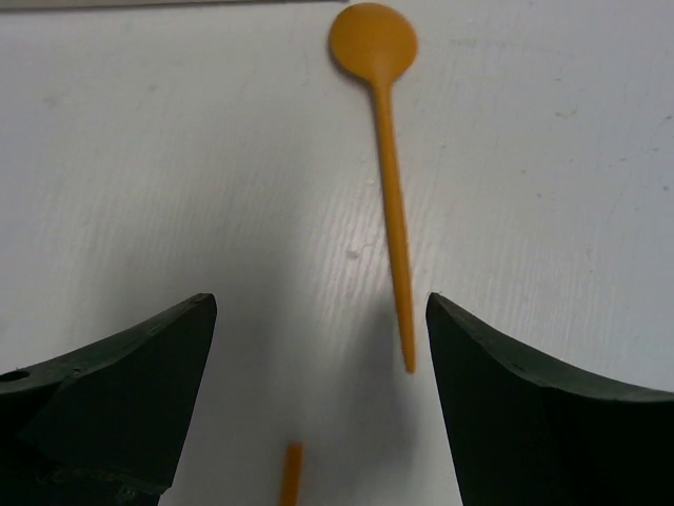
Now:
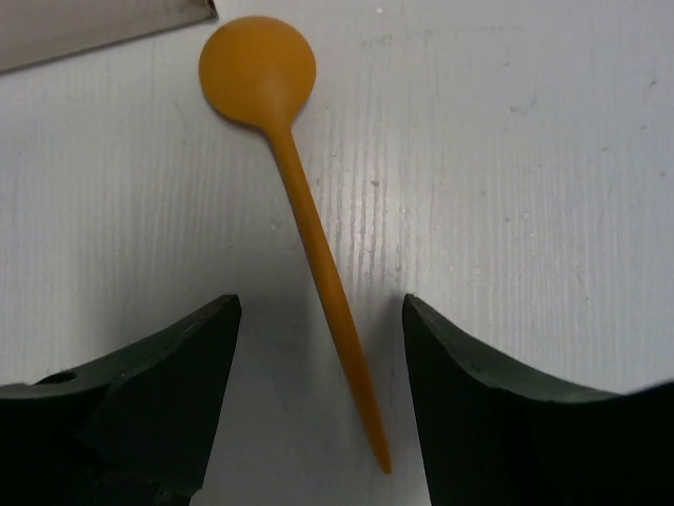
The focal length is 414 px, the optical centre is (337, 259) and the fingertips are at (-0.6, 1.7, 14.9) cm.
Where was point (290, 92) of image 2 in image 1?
[395, 59]
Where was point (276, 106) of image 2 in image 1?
[383, 68]
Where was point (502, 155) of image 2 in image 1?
[543, 147]
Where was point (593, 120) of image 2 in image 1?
[618, 135]
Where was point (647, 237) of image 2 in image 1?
[646, 234]
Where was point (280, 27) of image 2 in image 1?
[395, 14]
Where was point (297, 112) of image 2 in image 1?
[397, 76]
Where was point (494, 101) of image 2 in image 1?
[544, 105]
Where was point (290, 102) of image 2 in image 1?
[393, 67]
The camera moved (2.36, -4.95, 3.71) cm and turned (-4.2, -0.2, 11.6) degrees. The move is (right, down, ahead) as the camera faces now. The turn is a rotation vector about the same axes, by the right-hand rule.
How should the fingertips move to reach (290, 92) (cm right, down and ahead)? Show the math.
Match in image 1: (395, 59)
Lens distortion: small
Corrected for the turn = (395, 59) rotated by (4.2, 0.2, -11.6) degrees = (353, 12)
Shift in y = 12 - 92 = -80 px
Pixels from centre = 12 - 259 = -247 px
Depth = (focal length * move down - pixels from centre * move ahead) / shift = (414 * (-4.95) - (-247) * 3.71) / (-80) = (-2049.3 - (-916.37)) / (-80) = -1132.93 / (-80) = 14.2 cm
Right of the camera = (x - centre x) * depth / focal length = (290 - 337) * 14.2 / 414 = -1.6 cm
Down from the camera = (y - centre y) * depth / focal length = (92 - 259) * 14.2 / 414 = -5.7 cm
Offset = (right, down, depth) - fingertips = (-1.6, -5.7, 14.2) - (-0.6, 1.7, 14.9) = (-1.0, -7.4, -0.7) cm
Is that point where the fingertips would close? no
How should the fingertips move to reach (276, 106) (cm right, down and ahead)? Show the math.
Match in image 1: (383, 68)
Lens distortion: small
Corrected for the turn = (383, 68) rotated by (4.2, 0.2, -11.6) degrees = (342, 24)
Shift in y = 24 - 106 = -82 px
Pixels from centre = 24 - 259 = -235 px
Depth = (focal length * move down - pixels from centre * move ahead) / shift = (414 * (-4.95) - (-235) * 3.71) / (-82) = (-2049.3 - (-871.85)) / (-82) = -1177.45 / (-82) = 14.4 cm
Right of the camera = (x - centre x) * depth / focal length = (276 - 337) * 14.4 / 414 = -2.1 cm
Down from the camera = (y - centre y) * depth / focal length = (106 - 259) * 14.4 / 414 = -5.3 cm
Offset = (right, down, depth) - fingertips = (-2.1, -5.3, 14.4) - (-0.6, 1.7, 14.9) = (-1.5, -7.0, -0.5) cm
Is that point where the fingertips would close? no
